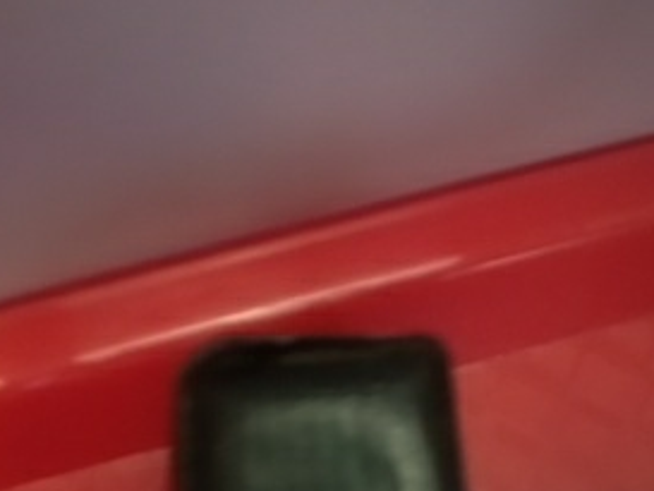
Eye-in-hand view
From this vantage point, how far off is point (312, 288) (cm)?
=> around 10.3 cm
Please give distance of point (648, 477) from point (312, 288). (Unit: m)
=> around 0.049 m
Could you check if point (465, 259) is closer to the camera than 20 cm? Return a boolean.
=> true
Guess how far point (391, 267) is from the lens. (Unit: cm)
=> around 10.5 cm
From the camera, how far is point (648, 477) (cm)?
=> around 10.0 cm
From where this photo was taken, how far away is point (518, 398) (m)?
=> around 0.102 m
